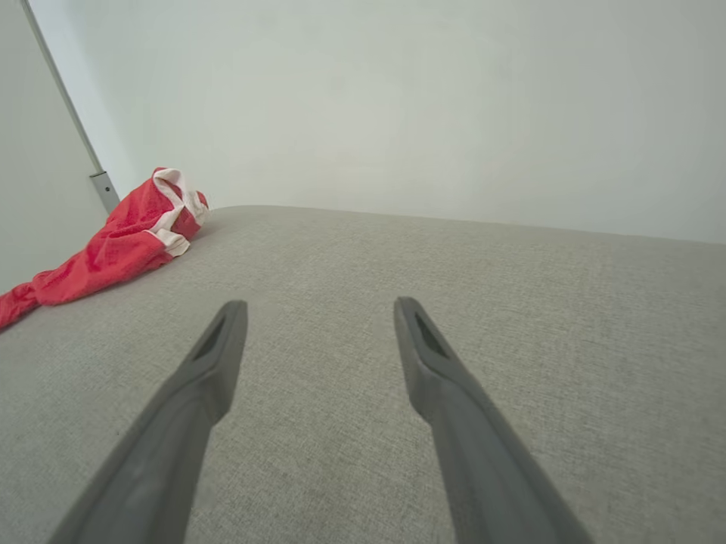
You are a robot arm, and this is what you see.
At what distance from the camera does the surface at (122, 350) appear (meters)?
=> 0.269 m
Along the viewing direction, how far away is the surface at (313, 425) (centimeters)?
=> 18.2 cm
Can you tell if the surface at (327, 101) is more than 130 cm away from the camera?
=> No
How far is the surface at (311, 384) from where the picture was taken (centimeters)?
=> 20.6 cm
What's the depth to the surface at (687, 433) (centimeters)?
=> 15.0 cm
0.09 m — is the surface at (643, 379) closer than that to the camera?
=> No
